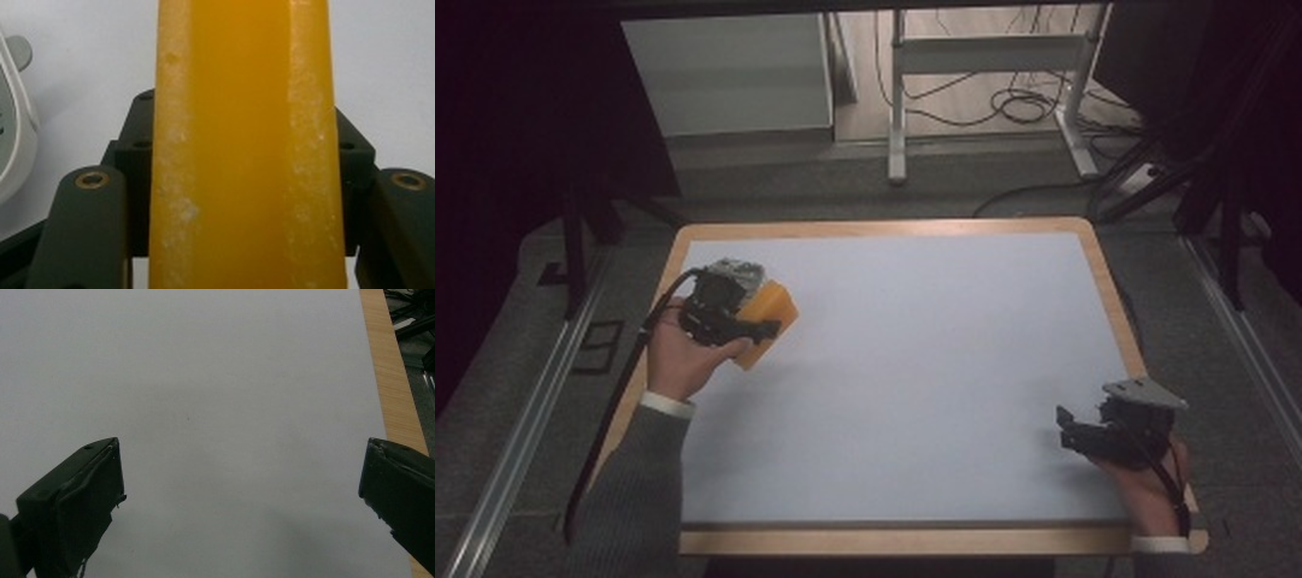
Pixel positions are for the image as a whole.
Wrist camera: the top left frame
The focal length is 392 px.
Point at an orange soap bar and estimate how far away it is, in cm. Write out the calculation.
Pixel: (245, 130)
Endpoints: (153, 129), (336, 129)
Size in pixels = 336 - 153 = 183 px
True size ≈ 3.5 cm
Depth = focal length · true size / size in pixels = 392 · 3.5 / 183 = 7.5 cm
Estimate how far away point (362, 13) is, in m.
0.257
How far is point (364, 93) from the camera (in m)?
0.239
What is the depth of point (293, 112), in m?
0.074
